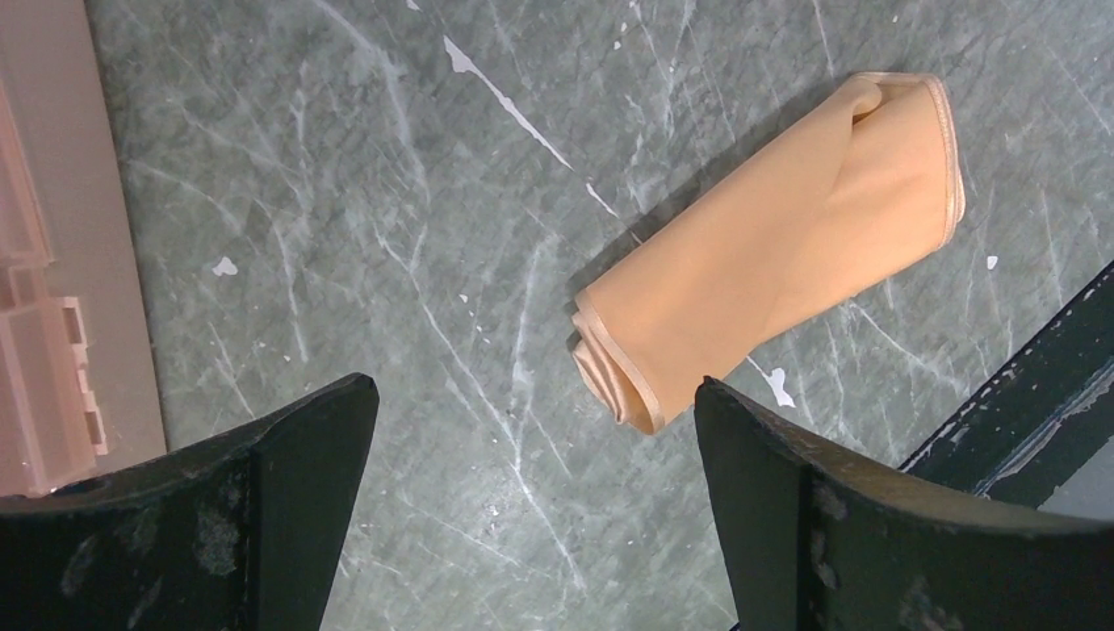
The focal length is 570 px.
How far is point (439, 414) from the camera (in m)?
0.36
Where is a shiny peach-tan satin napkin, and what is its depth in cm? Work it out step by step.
Position in the image: (837, 207)
Edge pixels: (599, 397), (951, 118)
Span in pixels = √((951 − 599)² + (397 − 118)²) = 449 px
Physical span ≈ 26.5 cm
Distance = focal length × physical span ÷ span in pixels = 570 × 26.5 ÷ 449 = 33.6 cm
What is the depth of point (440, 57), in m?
0.32
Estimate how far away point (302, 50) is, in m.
0.30
